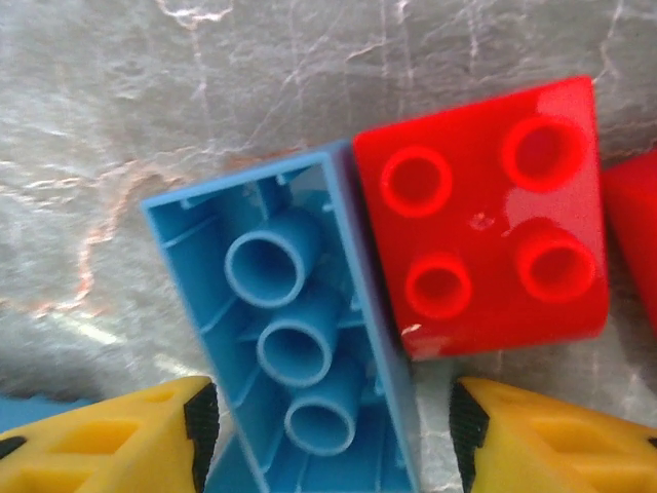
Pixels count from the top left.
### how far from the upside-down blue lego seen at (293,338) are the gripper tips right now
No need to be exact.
I estimate 3 centimetres.

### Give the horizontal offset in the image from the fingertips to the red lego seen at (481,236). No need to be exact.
2 centimetres to the right, roughly.

